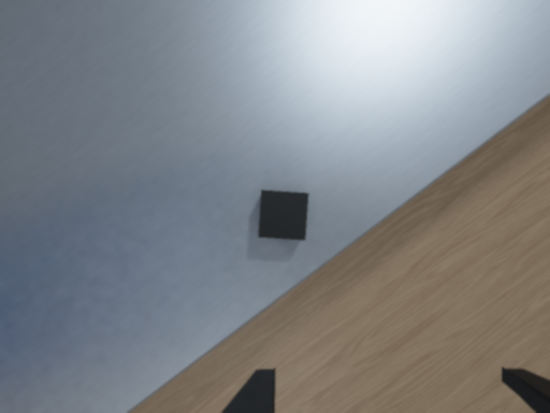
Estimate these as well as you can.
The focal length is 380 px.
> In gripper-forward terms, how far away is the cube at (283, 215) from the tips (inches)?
Approx. 2.7 in.
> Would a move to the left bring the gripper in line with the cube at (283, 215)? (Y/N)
Y.
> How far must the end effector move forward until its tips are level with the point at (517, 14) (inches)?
Approx. 3.9 in.
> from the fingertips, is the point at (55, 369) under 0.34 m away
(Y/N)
Y.
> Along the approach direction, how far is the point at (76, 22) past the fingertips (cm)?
Approx. 9.6 cm.
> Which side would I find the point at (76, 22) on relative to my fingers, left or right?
Left.
